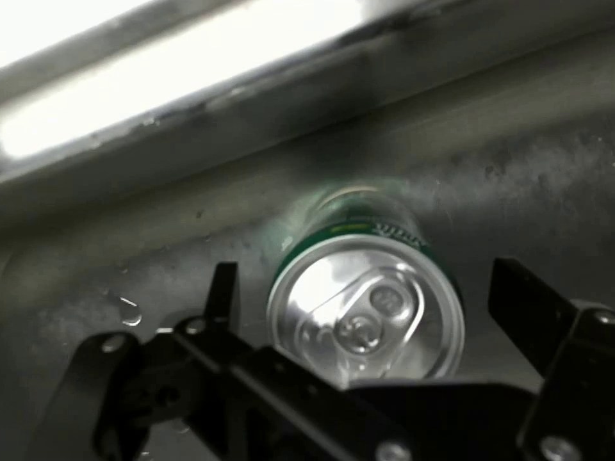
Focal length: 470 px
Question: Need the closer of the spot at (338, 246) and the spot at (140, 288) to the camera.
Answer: the spot at (338, 246)

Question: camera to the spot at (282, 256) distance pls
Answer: 23.9 cm

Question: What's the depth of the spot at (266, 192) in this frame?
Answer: 23.1 cm

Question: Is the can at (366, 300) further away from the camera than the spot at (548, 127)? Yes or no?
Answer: no

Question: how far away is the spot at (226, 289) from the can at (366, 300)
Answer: 4.1 cm

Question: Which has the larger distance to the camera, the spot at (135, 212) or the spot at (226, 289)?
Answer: the spot at (135, 212)

